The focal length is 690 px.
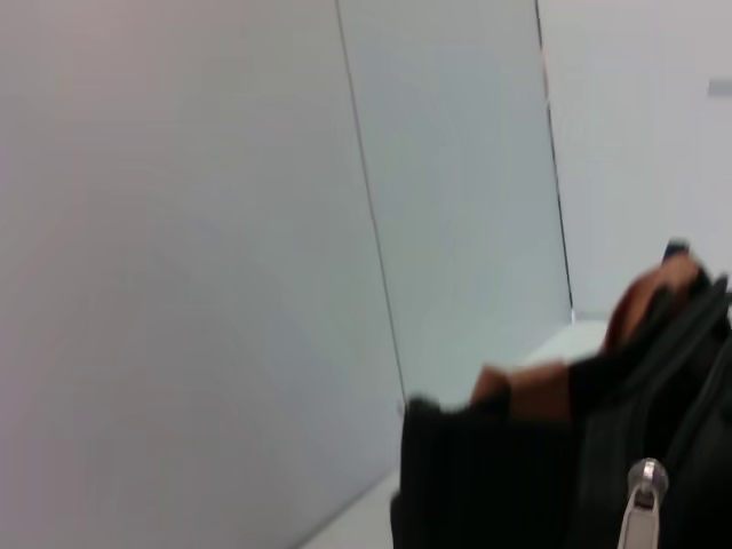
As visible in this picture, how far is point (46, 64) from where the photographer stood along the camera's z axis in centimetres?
44.0

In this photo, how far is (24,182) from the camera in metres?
0.432

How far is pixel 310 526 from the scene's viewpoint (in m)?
0.621

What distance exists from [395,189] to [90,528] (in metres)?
0.405

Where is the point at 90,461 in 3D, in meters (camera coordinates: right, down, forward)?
(-0.178, 0.123, 0.468)

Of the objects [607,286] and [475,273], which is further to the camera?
[607,286]

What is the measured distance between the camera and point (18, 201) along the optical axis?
0.430m

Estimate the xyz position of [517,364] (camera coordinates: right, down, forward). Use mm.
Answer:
(200, 109, 880)

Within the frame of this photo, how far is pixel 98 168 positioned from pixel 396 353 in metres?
0.351

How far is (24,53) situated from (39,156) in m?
0.062

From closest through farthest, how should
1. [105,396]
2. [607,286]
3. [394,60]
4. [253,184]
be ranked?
[105,396], [253,184], [394,60], [607,286]

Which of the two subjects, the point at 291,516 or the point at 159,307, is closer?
the point at 159,307

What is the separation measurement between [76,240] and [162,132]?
102 millimetres

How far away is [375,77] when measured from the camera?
0.673 metres

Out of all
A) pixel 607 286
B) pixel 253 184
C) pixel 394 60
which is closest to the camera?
pixel 253 184

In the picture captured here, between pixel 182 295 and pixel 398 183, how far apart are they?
0.902ft

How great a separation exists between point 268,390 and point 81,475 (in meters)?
0.162

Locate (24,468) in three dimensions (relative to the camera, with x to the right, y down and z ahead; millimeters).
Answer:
(-207, 118, 436)

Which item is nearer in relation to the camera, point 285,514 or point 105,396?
point 105,396

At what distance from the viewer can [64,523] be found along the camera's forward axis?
455 mm

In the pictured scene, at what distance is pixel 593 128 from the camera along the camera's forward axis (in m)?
0.903

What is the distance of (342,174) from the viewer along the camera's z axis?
25.21 inches

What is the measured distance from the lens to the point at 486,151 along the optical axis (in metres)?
0.822
